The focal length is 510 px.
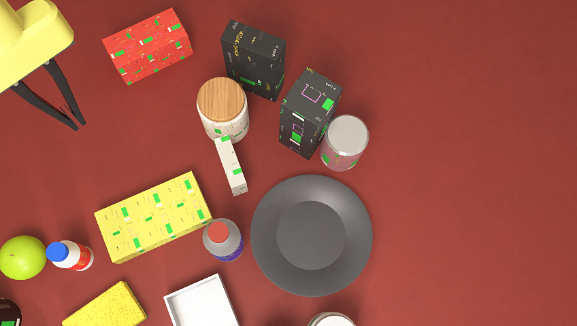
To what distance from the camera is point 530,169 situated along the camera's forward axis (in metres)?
0.963

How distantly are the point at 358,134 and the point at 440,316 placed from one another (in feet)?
1.136

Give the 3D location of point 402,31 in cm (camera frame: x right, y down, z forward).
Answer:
(22.9, -26.5, 103.4)

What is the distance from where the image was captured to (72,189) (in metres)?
0.925

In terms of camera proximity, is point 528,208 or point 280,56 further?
point 528,208

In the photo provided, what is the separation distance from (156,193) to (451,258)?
1.744 ft

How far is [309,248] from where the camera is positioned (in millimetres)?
906

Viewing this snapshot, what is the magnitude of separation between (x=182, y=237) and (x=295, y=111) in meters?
0.317

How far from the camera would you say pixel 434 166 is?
0.959 meters

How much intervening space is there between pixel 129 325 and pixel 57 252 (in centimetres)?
16.7

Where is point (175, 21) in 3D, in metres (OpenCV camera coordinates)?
(-0.206, -0.259, 0.940)

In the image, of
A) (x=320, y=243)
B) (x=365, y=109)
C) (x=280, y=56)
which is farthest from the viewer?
(x=365, y=109)

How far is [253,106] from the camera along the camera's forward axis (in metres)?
0.980

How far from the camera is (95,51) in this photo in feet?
3.283

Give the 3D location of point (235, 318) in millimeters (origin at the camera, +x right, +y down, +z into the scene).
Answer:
(-86, 254, 840)

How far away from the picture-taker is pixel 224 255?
78.7cm

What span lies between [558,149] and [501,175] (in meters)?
0.129

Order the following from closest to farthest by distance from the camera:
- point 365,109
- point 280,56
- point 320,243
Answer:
1. point 280,56
2. point 320,243
3. point 365,109

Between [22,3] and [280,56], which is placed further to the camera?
[22,3]

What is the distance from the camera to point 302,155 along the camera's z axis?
0.950 m

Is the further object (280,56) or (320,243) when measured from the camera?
(320,243)

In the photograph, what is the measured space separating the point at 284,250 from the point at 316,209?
3.70 inches

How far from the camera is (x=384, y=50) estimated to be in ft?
3.351
